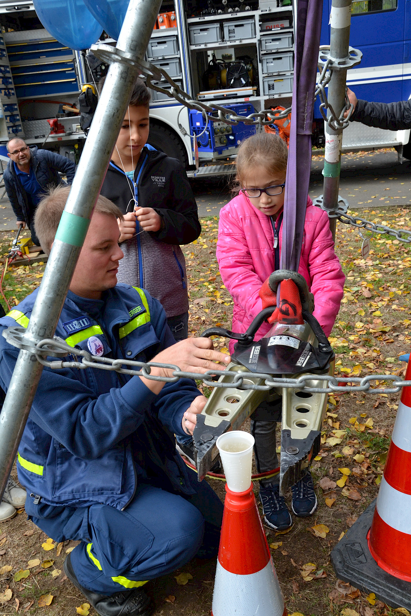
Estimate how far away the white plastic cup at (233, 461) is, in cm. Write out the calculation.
Opposite edges: (231, 431), (247, 489)
Real size: about 17.0 cm
Size in the image = sqrt((247 - 231)^2 + (489 - 431)^2) = 60 px
Focal length: about 500 px
Distance from the camera = focal length * real size / size in the image = 500 * 17.0 / 60 = 141.7 cm
